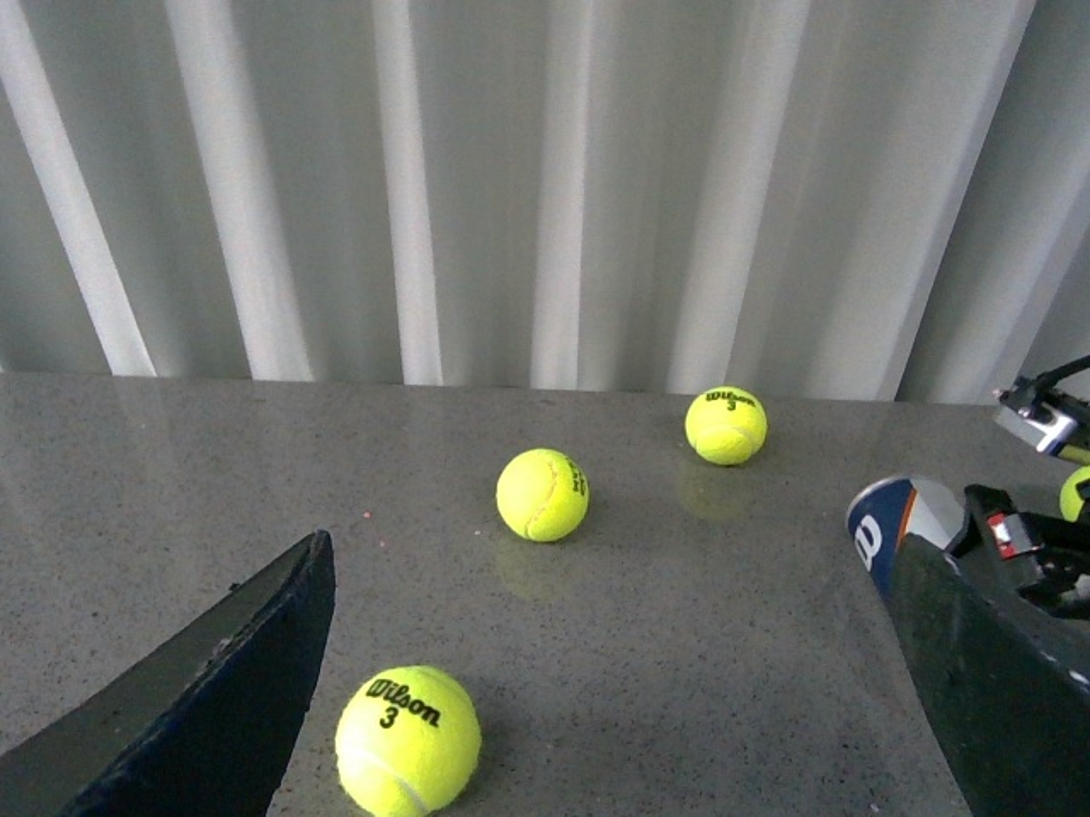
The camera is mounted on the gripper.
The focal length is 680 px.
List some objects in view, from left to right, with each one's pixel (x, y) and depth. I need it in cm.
- yellow tennis ball: [407, 742], 30.1 cm
- yellow tennis ball: [542, 494], 47.3 cm
- yellow tennis ball: [724, 424], 57.3 cm
- blue can: [879, 518], 45.3 cm
- yellow tennis ball: [1070, 501], 54.3 cm

